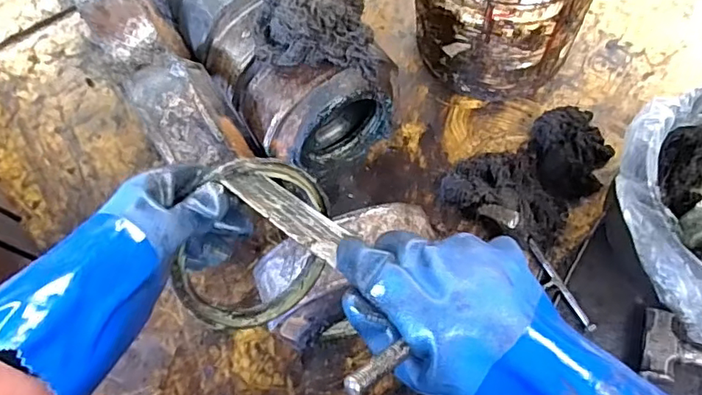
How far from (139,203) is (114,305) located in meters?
0.078

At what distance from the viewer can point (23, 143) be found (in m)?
1.045

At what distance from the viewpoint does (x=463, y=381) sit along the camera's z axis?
289 mm

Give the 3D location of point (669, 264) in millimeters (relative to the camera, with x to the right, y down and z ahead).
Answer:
(402, 85, 661)

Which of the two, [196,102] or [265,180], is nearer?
[265,180]

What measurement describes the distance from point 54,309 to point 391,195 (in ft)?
2.062

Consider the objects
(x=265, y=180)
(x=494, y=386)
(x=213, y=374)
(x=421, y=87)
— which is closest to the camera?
(x=494, y=386)

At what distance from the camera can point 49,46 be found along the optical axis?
1.115 m

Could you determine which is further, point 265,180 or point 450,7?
point 450,7

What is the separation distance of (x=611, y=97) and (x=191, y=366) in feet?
2.695

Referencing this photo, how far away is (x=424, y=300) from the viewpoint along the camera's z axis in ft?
0.961

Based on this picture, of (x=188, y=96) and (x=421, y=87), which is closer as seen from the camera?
(x=188, y=96)

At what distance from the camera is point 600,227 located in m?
0.840

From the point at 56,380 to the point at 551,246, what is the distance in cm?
71.0

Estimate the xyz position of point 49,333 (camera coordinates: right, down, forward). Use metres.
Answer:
(-0.172, 0.077, 0.324)

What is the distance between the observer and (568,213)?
85.7cm

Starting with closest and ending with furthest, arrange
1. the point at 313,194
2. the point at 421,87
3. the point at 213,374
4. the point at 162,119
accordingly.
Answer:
the point at 313,194, the point at 162,119, the point at 213,374, the point at 421,87

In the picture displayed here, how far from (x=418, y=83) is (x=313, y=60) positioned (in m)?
0.321

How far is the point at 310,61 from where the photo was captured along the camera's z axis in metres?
0.713

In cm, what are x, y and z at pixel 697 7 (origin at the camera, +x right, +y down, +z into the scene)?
(65.4, -35.8, 96.7)

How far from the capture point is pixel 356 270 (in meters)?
0.333

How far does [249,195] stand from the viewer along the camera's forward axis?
0.449 metres

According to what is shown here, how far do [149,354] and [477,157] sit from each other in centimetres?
60.1
